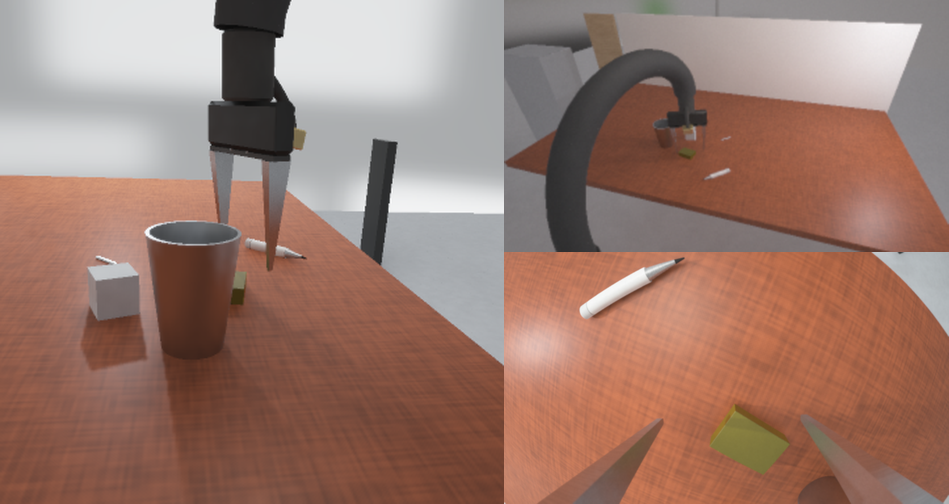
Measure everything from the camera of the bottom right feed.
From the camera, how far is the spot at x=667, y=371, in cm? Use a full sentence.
Measured from the camera, the spot at x=667, y=371 is 16.6 centimeters away.
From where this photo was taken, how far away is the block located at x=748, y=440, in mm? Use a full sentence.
From the viewpoint of this photo, the block located at x=748, y=440 is 156 millimeters away.
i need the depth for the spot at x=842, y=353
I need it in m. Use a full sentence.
The spot at x=842, y=353 has a depth from the camera of 0.162 meters.
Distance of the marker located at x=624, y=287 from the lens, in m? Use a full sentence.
The distance between the lens and the marker located at x=624, y=287 is 0.140 meters.
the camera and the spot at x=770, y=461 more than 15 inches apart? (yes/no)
no
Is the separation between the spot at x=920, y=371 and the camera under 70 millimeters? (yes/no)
no
